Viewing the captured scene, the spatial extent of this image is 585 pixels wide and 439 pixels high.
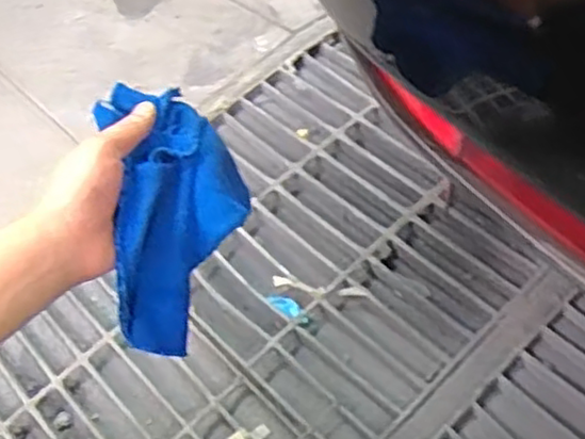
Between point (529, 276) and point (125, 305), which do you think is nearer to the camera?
point (125, 305)

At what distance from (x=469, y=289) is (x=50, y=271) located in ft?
2.00

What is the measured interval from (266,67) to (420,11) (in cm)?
67.8

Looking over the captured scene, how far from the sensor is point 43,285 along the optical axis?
17.96 inches

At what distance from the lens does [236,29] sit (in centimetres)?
127.0

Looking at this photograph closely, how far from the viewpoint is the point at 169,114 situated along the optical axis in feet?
1.79

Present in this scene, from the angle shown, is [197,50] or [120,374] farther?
[197,50]

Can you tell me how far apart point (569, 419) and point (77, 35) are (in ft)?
3.47

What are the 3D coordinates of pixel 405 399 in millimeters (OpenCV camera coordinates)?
(130, 207, 856)

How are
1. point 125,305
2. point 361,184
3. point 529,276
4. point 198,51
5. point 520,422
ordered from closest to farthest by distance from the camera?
point 125,305 → point 520,422 → point 529,276 → point 361,184 → point 198,51

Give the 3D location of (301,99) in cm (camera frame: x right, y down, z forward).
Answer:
(1.3, -18.8, 115.7)

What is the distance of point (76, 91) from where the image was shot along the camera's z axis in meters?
1.30

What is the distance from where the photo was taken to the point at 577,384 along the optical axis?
84.5cm

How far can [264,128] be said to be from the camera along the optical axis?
1.14 metres

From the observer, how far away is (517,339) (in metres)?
0.87

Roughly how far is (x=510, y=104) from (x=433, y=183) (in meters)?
0.44

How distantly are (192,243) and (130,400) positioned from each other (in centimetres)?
50.3

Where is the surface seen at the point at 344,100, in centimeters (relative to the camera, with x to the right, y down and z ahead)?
(8.1, -18.4, 114.7)

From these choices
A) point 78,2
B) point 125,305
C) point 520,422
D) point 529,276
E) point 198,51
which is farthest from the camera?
point 78,2

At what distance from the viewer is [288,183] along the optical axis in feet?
3.53

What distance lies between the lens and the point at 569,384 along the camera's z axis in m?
0.84

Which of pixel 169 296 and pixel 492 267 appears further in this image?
pixel 492 267

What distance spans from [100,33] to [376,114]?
569mm
